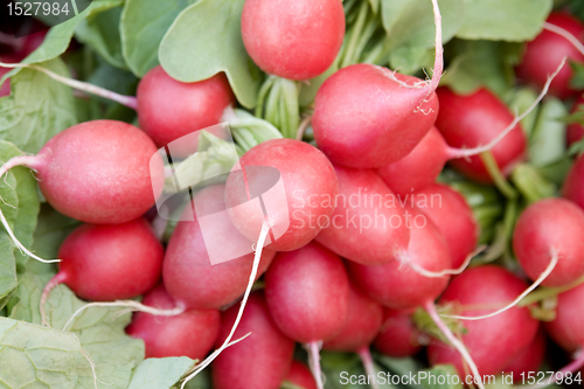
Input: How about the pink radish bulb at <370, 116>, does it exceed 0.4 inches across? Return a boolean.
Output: True
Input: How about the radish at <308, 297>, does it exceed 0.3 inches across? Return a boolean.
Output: True
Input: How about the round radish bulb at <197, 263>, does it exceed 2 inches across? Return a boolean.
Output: False
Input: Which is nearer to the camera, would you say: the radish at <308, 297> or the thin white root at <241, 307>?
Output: The thin white root is closer.
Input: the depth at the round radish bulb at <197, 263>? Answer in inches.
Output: 6.2 inches.
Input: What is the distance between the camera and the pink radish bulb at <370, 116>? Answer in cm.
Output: It's 14.8 centimetres away.
